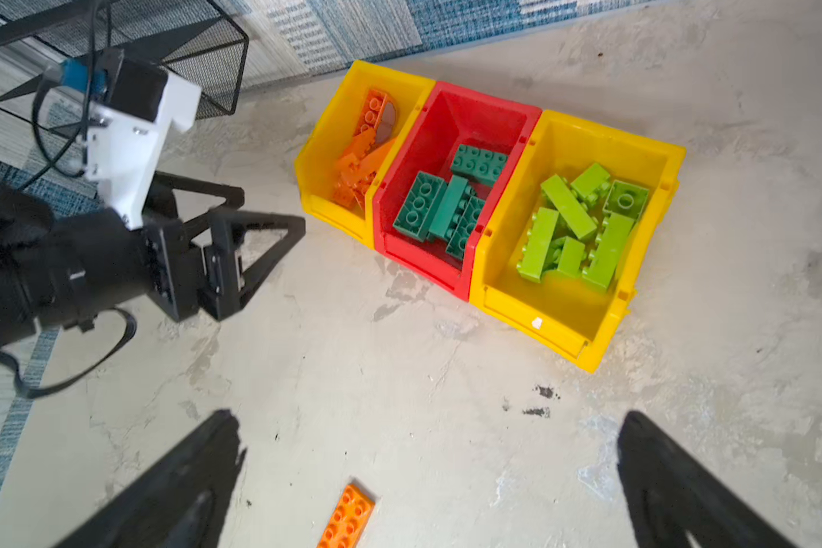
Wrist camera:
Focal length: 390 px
wrist cam up-down from the gripper's centerline to the studded orange lego at pixel (344,529) (centimetres; count up as positive):
-31.3
the yellow bin at pixel (409,89) vertical displacement from gripper boresight, wrist camera (centimetres; count up as positive):
1.6
distance from fingertips to the red container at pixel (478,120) (centimetres):
36.3
forward reach from the gripper tips to the studded orange lego at pixel (344,529) (centimetres):
14.0
side offset from the gripper to the yellow bin at pixel (409,89) (centimetres; count right as positive):
-1.6
gripper advance to level with the yellow bin at pixel (409,89) (centimetres):
39.0
